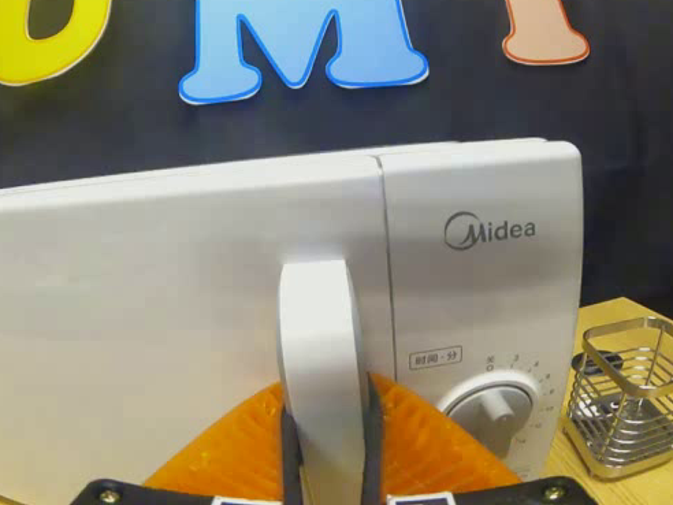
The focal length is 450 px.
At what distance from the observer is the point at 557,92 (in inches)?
21.67

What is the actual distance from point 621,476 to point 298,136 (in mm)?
533

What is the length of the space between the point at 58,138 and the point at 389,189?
0.60 m

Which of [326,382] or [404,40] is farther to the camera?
[404,40]

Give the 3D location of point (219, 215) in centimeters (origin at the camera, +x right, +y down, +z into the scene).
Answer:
(-3.5, -1.2, 12.9)

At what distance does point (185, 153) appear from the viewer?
546 millimetres

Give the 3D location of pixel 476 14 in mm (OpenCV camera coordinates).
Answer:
(202, -381, 528)

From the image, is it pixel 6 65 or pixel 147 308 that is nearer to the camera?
pixel 147 308

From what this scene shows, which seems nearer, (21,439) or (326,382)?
(326,382)

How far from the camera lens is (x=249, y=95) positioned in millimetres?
534

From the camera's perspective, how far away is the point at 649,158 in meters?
0.57

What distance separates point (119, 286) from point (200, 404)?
5.5cm

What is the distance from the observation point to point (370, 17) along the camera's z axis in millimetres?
522

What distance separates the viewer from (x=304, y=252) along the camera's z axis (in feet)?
0.44

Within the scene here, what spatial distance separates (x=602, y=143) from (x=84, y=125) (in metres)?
0.75

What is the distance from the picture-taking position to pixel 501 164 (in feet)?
0.42

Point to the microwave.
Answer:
[101,338]

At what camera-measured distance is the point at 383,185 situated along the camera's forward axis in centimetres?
12.9
